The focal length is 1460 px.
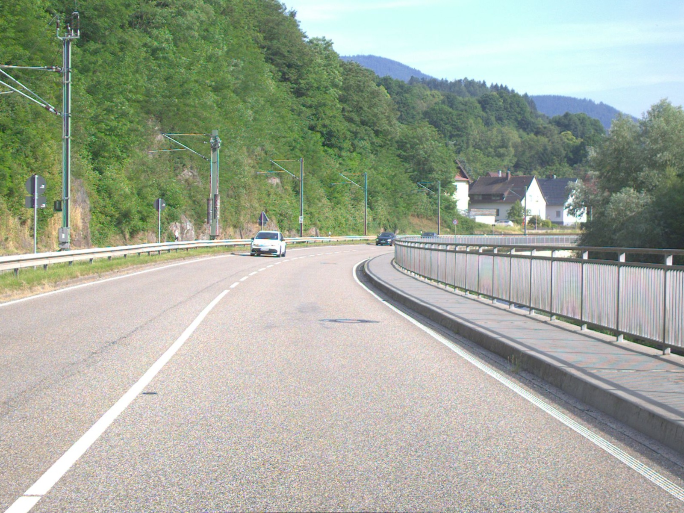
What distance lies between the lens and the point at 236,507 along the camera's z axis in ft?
26.4

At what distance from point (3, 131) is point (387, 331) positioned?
56.6 m

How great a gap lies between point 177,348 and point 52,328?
3682 mm

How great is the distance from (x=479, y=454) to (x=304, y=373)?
5798mm

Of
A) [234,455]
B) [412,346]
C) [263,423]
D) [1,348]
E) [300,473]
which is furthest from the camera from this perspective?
[412,346]

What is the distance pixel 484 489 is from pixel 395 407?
432cm

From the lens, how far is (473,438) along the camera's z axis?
11.0 m

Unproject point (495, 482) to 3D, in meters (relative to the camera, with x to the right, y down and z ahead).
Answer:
(0.94, 1.38, 9.03)

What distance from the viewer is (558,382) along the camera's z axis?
15409mm

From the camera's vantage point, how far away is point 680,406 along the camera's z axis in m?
11.7

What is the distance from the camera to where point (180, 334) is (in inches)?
846

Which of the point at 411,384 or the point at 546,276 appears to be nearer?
the point at 411,384

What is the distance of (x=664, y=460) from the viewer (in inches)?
394

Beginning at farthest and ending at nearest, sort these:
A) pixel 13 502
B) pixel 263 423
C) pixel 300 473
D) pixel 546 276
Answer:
1. pixel 546 276
2. pixel 263 423
3. pixel 300 473
4. pixel 13 502

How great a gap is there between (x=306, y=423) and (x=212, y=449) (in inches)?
62.4

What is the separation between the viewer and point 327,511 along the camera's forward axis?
26.1 ft

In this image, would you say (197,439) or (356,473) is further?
(197,439)

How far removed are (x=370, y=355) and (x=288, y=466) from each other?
29.7 feet

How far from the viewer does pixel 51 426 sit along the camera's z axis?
36.8 ft

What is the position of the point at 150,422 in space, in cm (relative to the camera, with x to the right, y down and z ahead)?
(-152, 131, 1157)

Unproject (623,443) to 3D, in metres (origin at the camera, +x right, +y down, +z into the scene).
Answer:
(2.08, 1.37, 10.89)

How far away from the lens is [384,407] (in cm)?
1293

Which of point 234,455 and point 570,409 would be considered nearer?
point 234,455
